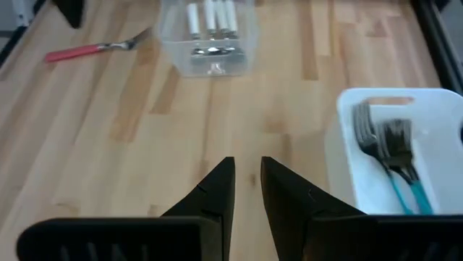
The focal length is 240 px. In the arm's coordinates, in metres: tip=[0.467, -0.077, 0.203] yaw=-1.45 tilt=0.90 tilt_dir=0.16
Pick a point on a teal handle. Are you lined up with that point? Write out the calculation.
Teal handle: at (417, 187)
Spot straight below the gripper: (246, 230)
Offset right in the picture ≈ 0.205 m
Offset up in the picture ≈ 0.045 m
Picture right, in the arm's axes = (cos(yaw), sin(yaw)) = (cos(-1.45), sin(-1.45)) = (0.121, -0.993)
Picture up, in the arm's axes = (-sin(yaw), cos(yaw)) = (0.993, 0.121)
Move = offset right * picture right + offset up * picture up = 0.205 * (0.121, -0.993) + 0.045 * (0.993, 0.121) = (0.069, -0.198) m
Goal = tip + move = (0.467, -0.077) + (0.069, -0.198) = (0.536, -0.275) m
Distance to move = sqrt(0.069^2 + (-0.198)^2) = 0.210 m
Lined up (within 0.02 m)? 0.210 >= 0.02, so no
